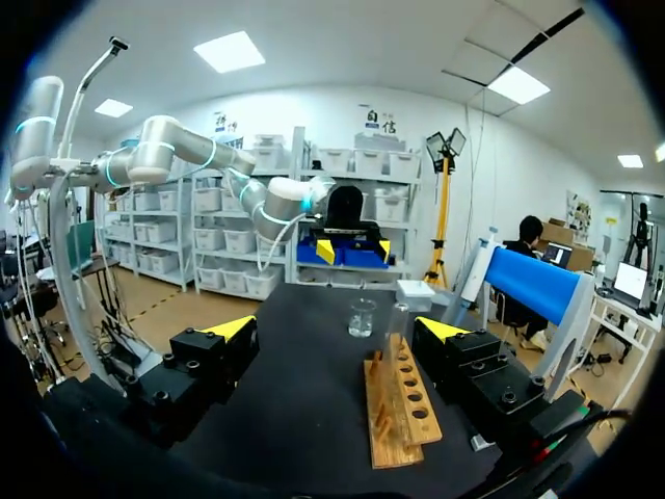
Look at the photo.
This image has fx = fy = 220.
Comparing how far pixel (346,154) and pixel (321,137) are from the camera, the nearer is pixel (346,154).
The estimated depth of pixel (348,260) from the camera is 6.4ft.
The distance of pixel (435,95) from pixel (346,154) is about 5.2ft.
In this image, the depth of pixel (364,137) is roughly 7.6ft.
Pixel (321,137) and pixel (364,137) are 1.6ft apart.
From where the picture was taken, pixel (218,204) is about 6.7ft away.
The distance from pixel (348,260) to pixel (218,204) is 4.7ft.
